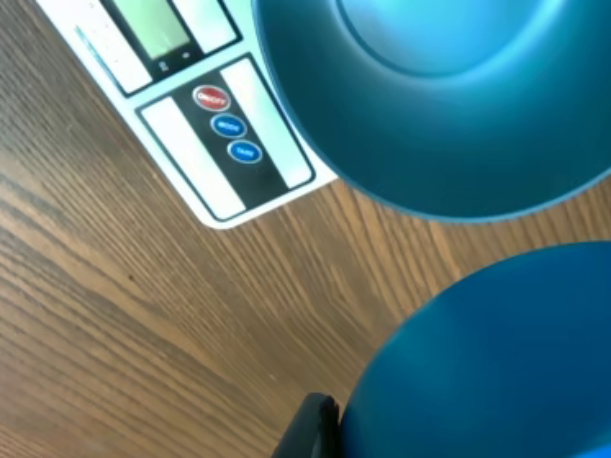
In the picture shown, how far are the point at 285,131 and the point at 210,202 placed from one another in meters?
0.051

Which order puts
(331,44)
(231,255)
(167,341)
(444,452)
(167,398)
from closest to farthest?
(444,452) < (331,44) < (231,255) < (167,341) < (167,398)

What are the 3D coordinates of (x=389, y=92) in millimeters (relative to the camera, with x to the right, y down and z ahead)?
(35, -56, 218)

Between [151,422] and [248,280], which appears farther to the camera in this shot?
[151,422]

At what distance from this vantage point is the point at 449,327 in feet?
0.262

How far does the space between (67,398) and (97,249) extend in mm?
106

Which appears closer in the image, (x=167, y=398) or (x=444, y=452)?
(x=444, y=452)

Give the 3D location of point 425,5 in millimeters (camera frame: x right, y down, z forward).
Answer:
(49, -91, 213)

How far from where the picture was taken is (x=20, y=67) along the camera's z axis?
0.760ft

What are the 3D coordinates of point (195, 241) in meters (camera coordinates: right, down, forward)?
(-0.057, 0.007, 0.289)

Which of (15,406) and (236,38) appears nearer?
(236,38)

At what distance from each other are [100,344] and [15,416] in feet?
0.230

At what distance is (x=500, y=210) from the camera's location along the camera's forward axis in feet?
0.635

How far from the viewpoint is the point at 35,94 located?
238 mm

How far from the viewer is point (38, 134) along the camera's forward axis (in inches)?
9.69

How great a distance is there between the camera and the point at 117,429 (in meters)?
0.347

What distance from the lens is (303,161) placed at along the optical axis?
0.840ft

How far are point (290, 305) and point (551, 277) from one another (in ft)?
0.831

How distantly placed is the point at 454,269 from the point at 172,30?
8.57 inches

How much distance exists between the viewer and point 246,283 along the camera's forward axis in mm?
310

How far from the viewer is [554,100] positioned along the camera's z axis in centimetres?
21.5

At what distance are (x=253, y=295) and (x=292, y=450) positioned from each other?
0.244 m

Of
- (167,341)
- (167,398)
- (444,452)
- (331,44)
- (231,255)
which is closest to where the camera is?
(444,452)
